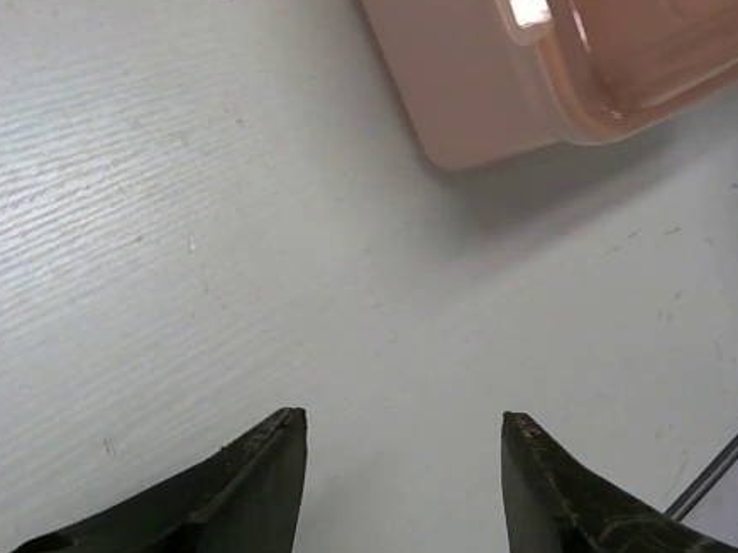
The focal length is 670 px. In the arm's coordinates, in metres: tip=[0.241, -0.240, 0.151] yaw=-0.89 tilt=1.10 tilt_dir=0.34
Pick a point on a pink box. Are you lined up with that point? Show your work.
Pink box: at (574, 56)
Going straight down, the gripper lands at: (223, 421)
Error right in the image: about 0.074 m
Error up in the image: about 0.119 m
Image right, in the arm's axes = (cos(yaw), sin(yaw)) = (cos(-0.89), sin(-0.89)) = (0.629, -0.777)
Image up, in the arm's axes = (-sin(yaw), cos(yaw)) = (0.777, 0.629)
Move = error right * image right + error up * image up = 0.074 * (0.629, -0.777) + 0.119 * (0.777, 0.629) = (0.139, 0.017) m
New position = tip + move = (0.241, -0.240) + (0.139, 0.017) = (0.380, -0.223) m
Length of the move = sqrt(0.139^2 + 0.017^2) = 0.140 m
Lined up (within 0.02 m)? 0.140 >= 0.02, so no
